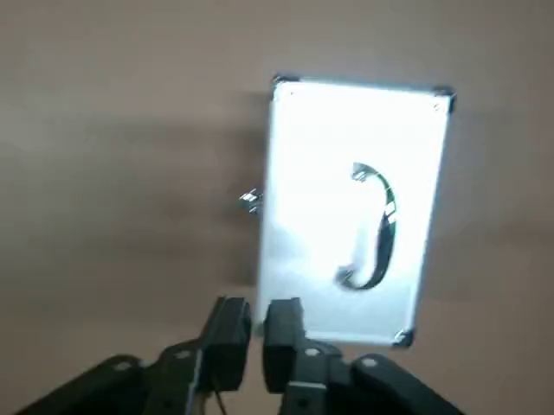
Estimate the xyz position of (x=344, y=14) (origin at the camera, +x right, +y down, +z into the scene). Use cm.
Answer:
(8.0, -24.2, 40.8)

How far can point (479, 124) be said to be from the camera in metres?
0.429

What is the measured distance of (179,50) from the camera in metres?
0.417

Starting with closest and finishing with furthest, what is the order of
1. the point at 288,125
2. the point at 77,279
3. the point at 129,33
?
the point at 288,125, the point at 129,33, the point at 77,279

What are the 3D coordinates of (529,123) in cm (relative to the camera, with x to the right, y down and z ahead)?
(32.2, -11.4, 42.8)

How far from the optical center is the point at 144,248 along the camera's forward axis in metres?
0.465

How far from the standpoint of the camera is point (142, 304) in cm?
48.1

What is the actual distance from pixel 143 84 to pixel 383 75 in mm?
304

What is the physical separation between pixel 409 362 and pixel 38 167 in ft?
1.936

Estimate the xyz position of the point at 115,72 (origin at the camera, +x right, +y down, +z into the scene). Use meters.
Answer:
(-0.209, -0.177, 0.422)

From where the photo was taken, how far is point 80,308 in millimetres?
483

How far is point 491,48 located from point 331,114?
0.845 feet

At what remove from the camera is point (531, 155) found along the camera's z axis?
43.5 centimetres

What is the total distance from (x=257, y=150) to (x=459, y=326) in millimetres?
380

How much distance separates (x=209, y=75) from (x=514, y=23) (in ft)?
1.249

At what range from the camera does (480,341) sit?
48.2 centimetres

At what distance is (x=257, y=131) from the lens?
1.423ft

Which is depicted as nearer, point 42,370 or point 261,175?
point 261,175

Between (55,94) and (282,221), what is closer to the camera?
(282,221)

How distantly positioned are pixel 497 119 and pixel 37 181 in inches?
24.17

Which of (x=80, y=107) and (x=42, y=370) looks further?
(x=42, y=370)

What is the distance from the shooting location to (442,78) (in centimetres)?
41.9

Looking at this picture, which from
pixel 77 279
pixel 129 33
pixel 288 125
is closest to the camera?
pixel 288 125
